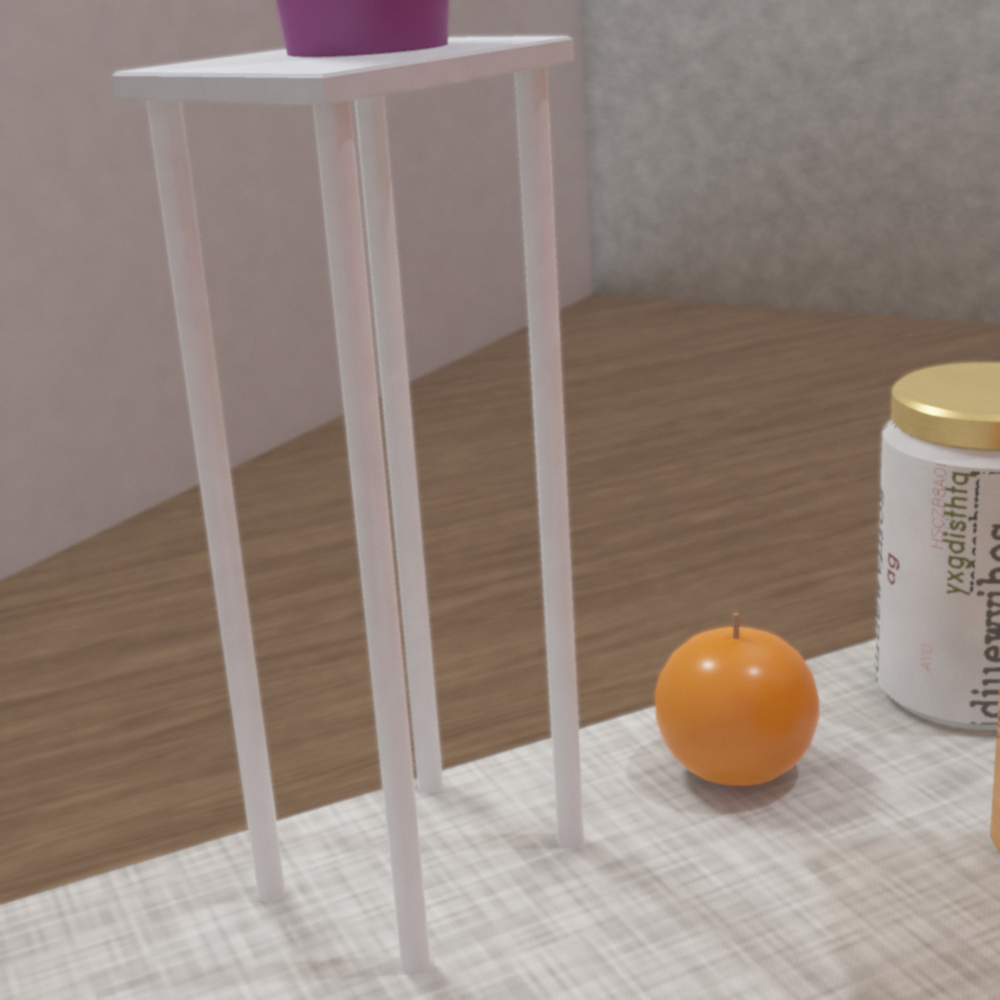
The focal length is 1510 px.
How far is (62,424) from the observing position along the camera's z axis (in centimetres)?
278.7

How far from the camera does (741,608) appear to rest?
7.904 ft

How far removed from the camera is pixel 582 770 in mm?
613

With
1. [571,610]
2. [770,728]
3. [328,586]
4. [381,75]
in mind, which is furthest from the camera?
[328,586]

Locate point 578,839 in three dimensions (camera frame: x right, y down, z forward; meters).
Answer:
(0.029, 0.127, 0.561)

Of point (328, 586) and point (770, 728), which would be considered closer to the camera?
point (770, 728)

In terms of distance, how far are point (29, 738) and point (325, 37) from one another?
187.9cm

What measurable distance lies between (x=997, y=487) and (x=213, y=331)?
266.8cm

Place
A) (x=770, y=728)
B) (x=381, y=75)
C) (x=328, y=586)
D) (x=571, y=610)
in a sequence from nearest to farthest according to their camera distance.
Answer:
1. (x=381, y=75)
2. (x=571, y=610)
3. (x=770, y=728)
4. (x=328, y=586)

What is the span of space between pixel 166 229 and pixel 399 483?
14.1cm

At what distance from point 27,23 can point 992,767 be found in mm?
2425

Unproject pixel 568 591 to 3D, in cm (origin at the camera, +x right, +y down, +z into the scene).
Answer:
(2.4, 3.2, 52.6)

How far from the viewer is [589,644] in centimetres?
232.2

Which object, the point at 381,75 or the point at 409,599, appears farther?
the point at 409,599

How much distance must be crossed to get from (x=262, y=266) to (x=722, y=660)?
276.2cm

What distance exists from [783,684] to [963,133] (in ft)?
11.692

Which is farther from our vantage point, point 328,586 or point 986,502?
point 328,586

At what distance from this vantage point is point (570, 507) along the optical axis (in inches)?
113.17

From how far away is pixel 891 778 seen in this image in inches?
23.35

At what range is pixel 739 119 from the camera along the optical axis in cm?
411.0

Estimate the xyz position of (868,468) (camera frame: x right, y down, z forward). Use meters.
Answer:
(0.728, -0.062, 2.975)

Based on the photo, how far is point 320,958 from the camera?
0.510m

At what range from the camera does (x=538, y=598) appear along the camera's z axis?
8.178 ft
